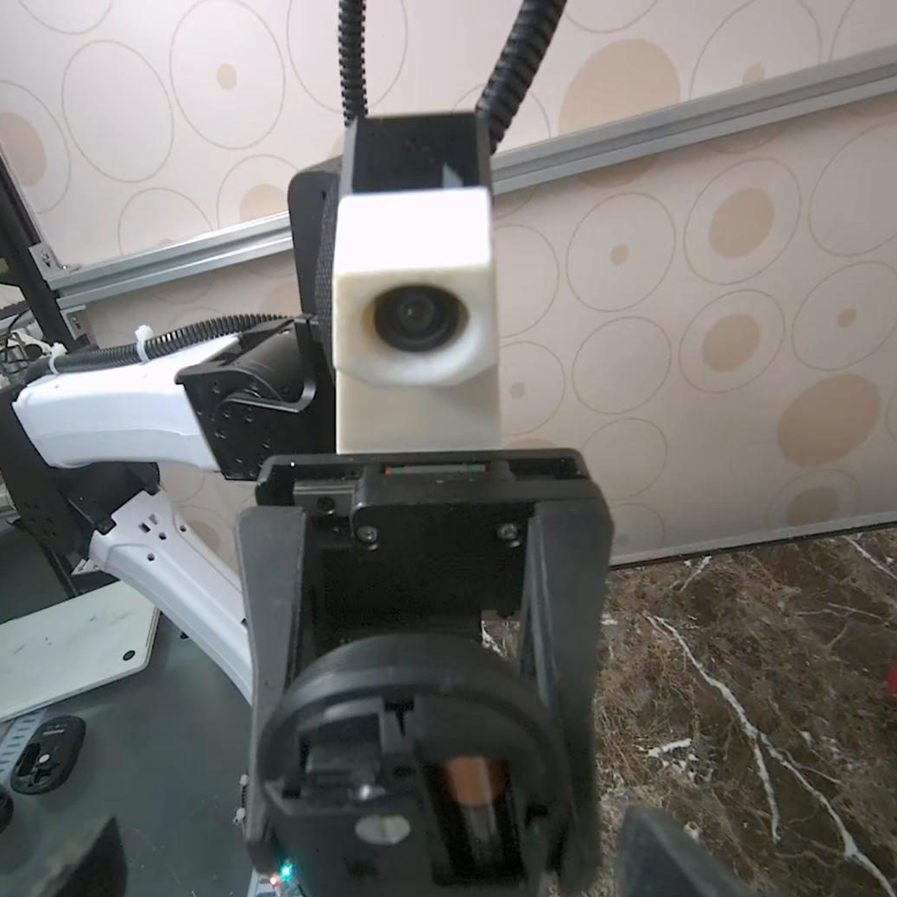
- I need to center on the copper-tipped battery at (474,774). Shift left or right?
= right
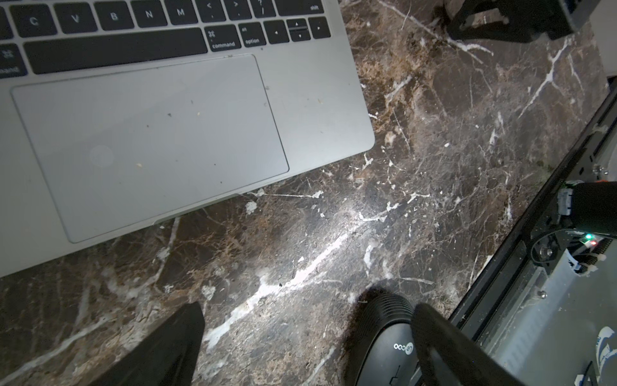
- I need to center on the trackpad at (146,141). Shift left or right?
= left
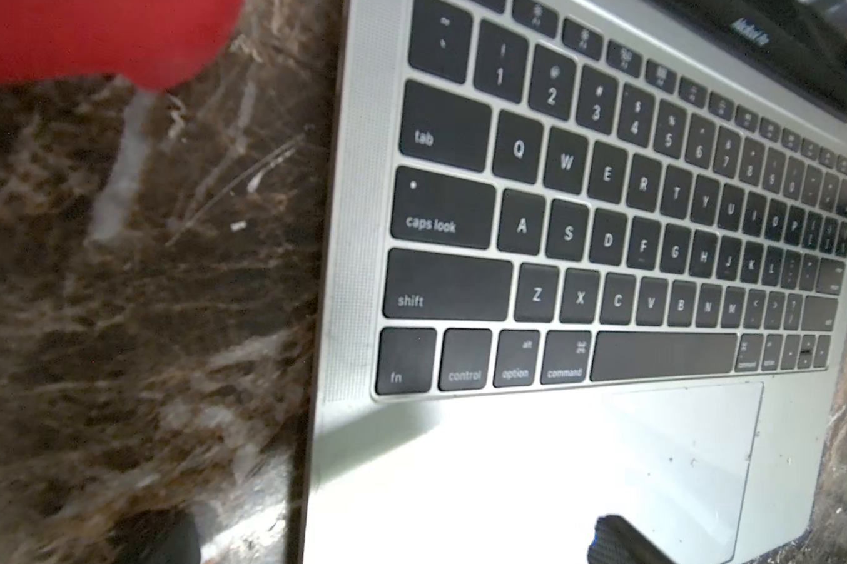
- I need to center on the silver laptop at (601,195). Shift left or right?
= right
